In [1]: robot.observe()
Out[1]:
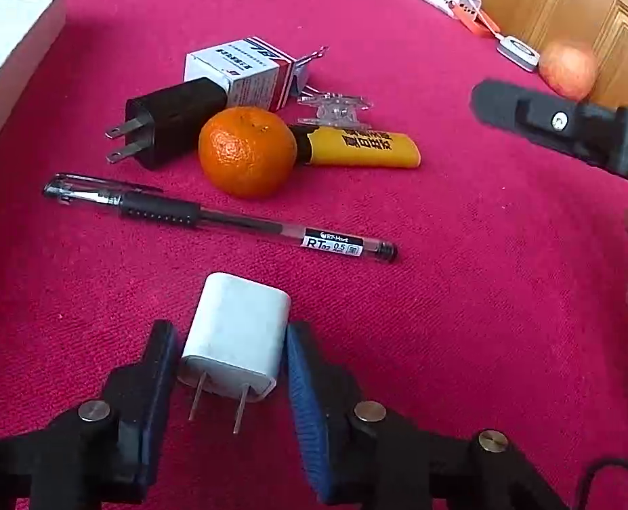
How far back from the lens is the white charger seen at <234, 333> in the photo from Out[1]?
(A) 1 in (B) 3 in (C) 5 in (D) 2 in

C

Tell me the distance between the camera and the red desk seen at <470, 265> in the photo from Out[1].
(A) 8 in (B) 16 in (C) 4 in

A

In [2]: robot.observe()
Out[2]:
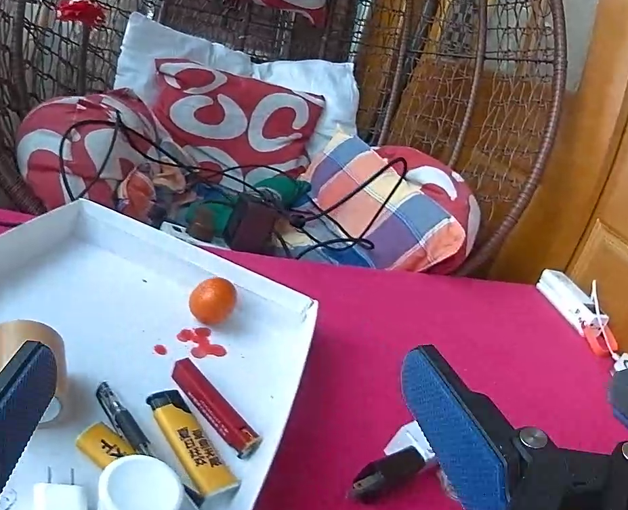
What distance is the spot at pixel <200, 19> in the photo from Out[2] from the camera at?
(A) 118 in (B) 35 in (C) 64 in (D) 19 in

B

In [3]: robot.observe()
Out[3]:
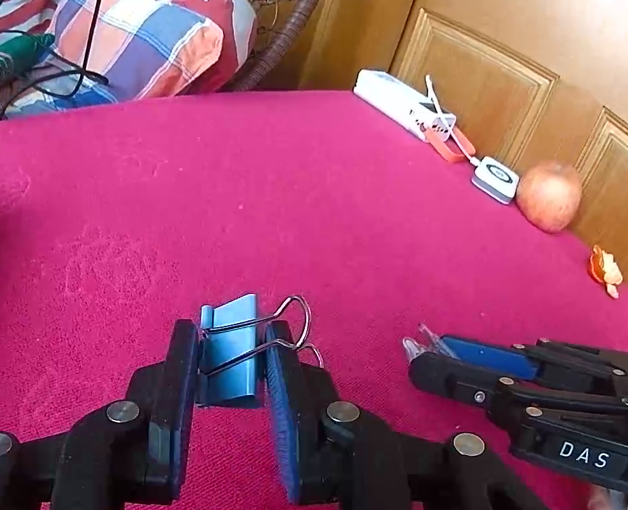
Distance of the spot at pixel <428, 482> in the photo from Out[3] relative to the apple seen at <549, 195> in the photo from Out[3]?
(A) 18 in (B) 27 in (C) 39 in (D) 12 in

A

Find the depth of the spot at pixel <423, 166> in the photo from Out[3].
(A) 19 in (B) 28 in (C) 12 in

A

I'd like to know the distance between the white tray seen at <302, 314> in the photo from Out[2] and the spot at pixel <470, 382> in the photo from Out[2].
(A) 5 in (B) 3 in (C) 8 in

C

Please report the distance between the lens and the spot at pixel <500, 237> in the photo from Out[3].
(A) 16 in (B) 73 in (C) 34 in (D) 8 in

A

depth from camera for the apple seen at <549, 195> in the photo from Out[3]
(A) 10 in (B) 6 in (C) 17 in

C

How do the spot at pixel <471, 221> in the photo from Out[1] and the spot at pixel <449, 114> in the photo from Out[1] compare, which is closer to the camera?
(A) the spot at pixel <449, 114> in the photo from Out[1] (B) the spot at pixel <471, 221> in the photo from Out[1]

B

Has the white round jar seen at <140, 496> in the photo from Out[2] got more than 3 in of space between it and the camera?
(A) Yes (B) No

A

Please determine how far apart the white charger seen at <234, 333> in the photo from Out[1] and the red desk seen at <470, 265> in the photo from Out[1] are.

5 in

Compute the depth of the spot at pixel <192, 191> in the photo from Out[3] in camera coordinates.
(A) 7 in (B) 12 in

B

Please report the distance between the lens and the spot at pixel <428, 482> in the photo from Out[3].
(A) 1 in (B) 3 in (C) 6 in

B

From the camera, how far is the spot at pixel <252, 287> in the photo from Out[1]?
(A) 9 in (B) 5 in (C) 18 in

B

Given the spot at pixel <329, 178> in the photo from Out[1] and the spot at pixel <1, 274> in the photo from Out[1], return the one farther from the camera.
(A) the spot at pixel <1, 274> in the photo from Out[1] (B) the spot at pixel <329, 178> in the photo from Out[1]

B

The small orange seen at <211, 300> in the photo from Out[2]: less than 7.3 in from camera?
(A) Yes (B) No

B

